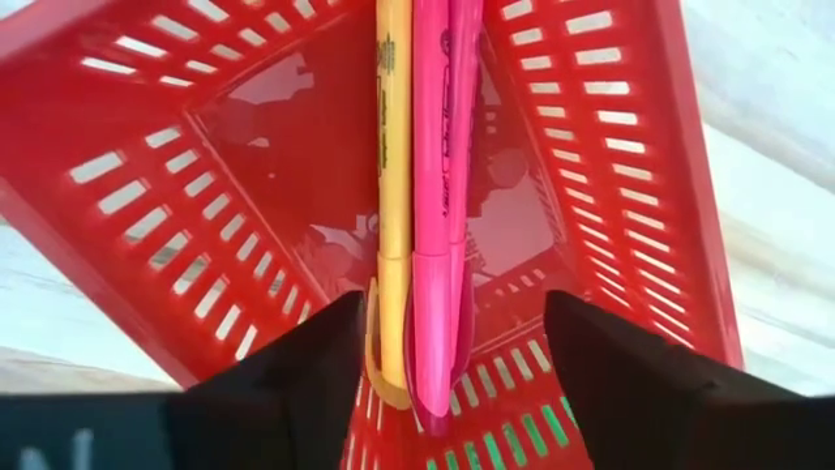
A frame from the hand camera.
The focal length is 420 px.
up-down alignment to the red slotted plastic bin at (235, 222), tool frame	Up by 1.9 cm.
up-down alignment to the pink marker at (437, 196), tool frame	Up by 2.6 cm.
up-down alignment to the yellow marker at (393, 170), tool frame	Up by 3.3 cm.
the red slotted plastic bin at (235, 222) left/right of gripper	Left.
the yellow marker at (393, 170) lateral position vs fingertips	Left by 1.8 cm.
